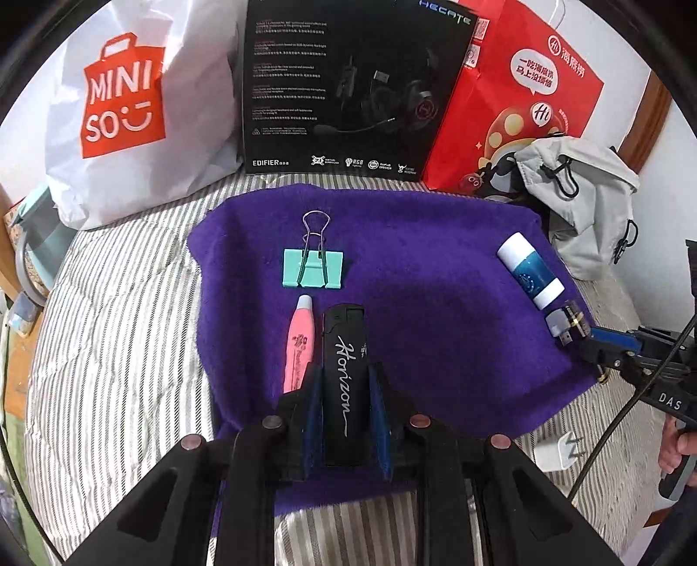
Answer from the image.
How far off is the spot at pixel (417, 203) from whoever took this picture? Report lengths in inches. The camera is 8.9 inches from the spot at pixel (417, 203).
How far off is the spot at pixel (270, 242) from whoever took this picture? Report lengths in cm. It's roughly 20.0 centimetres from the lens.
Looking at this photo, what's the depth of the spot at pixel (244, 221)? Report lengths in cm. Around 18.9 centimetres.
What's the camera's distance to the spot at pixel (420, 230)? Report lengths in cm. Approximately 24.0 centimetres.
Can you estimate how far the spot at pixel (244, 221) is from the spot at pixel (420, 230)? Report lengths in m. Straight line: 0.158 metres.
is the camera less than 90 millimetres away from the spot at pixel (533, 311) No.
